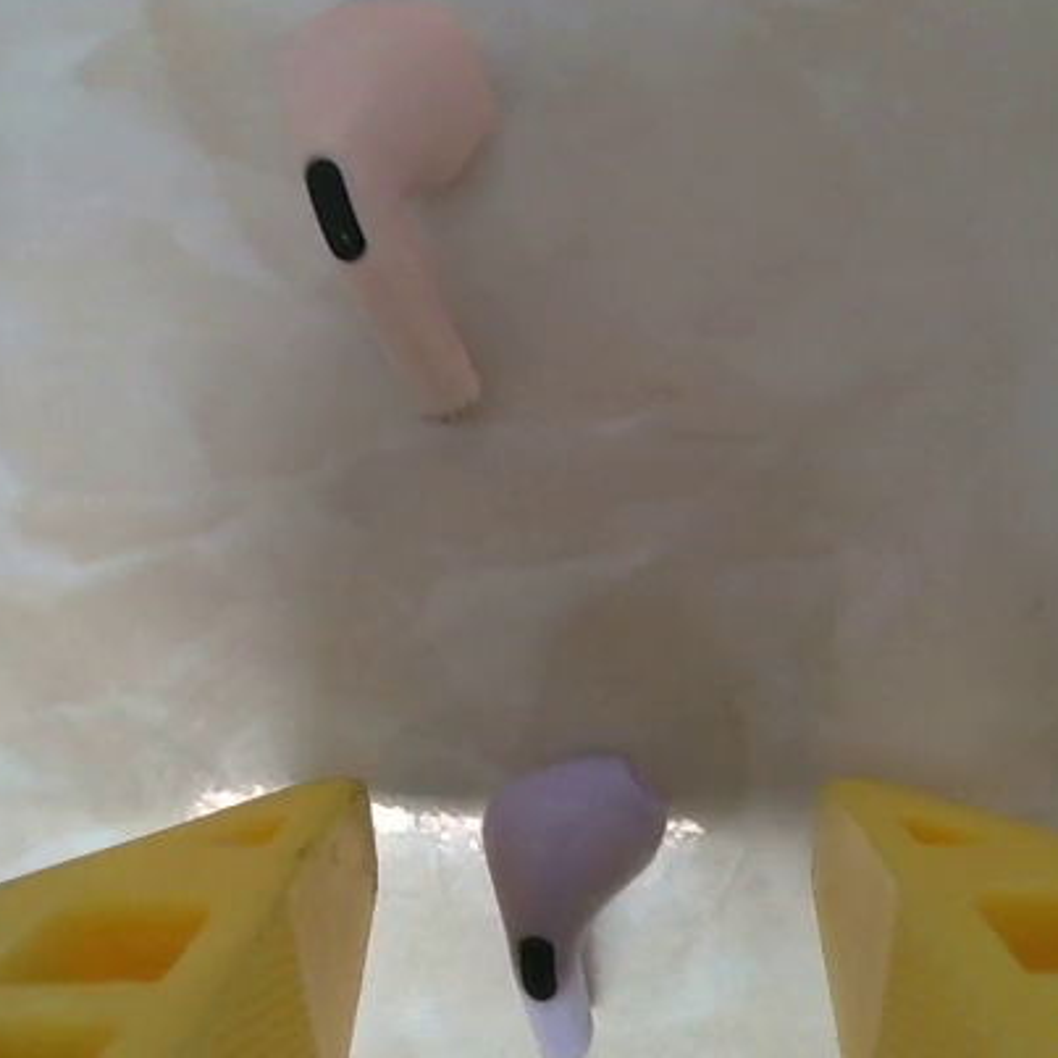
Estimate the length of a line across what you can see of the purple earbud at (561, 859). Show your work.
True span ≈ 2.0 cm
Edge pixels: (517, 988), (597, 758)
Span in the image = √((597 - 517)² + (988 - 758)²) = 244 px
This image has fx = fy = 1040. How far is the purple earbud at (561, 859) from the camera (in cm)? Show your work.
Distance = focal length × true span / span in the image = 1040 × 2.0 / 244 = 8.5 cm
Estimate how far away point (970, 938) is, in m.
0.06
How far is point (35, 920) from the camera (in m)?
0.07
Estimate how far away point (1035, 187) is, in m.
0.08
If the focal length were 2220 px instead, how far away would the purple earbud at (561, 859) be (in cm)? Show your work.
Distance = focal length × true span / span in the image = 2220 × 2.0 / 244 = 18.2 cm
